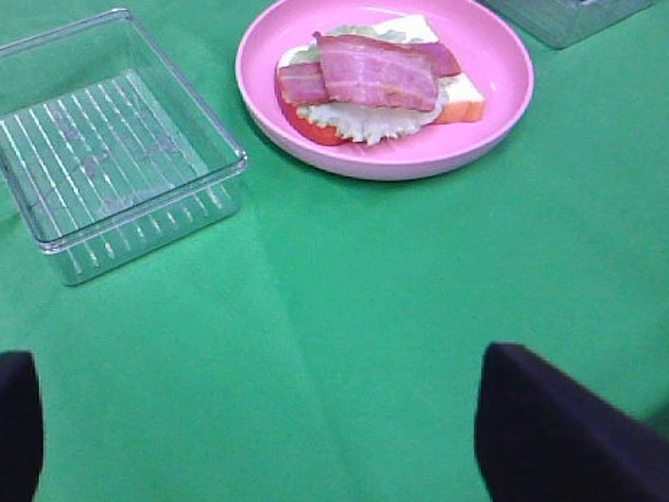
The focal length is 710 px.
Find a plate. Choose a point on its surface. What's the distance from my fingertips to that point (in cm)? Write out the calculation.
Where the fingertips would meet: at (255, 397), depth ≈ 12.1 cm
Plate: at (491, 52), depth ≈ 53.8 cm
Ahead = object depth - fingertip depth = 53.8 - 12.1 = 41.7 cm
Right of the fingertips ≈ 17.7 cm
Down from the fingertips ≈ -15.0 cm
Straight-line distance = sqrt(ahead^2 + right^2 + down^2) = sqrt(41.7^2 + 17.7^2 + (-15.0)^2) = 47.7 cm
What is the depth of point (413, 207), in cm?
46.5
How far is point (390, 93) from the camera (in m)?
0.47
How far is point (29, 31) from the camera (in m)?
0.60
